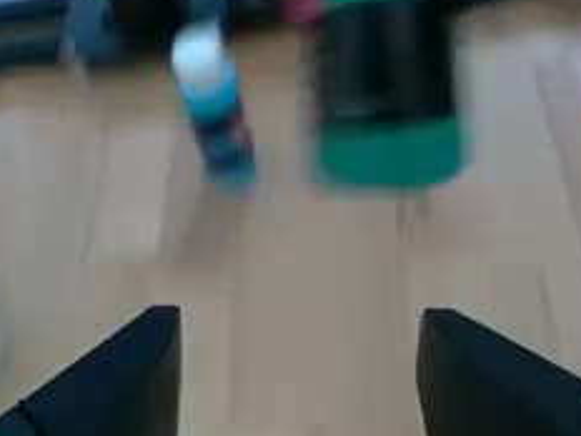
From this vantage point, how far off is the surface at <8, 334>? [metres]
approx. 0.456 m
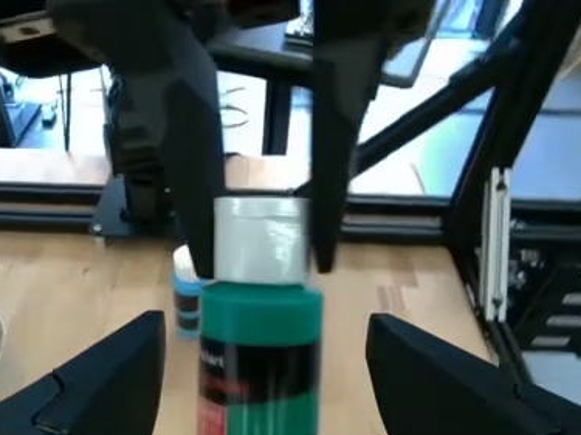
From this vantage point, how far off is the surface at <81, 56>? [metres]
approx. 0.172 m
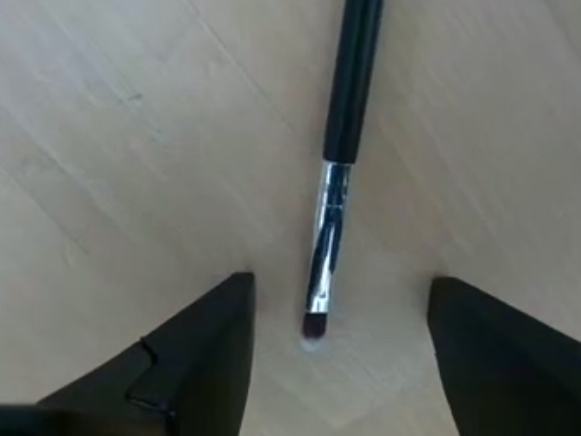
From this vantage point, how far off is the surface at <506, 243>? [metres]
approx. 0.102 m
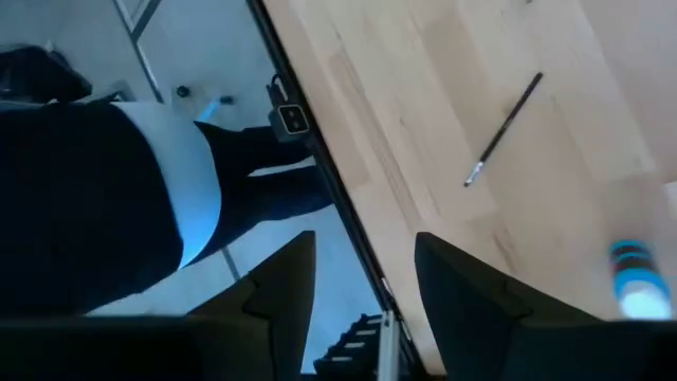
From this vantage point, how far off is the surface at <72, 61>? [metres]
approx. 2.816 m
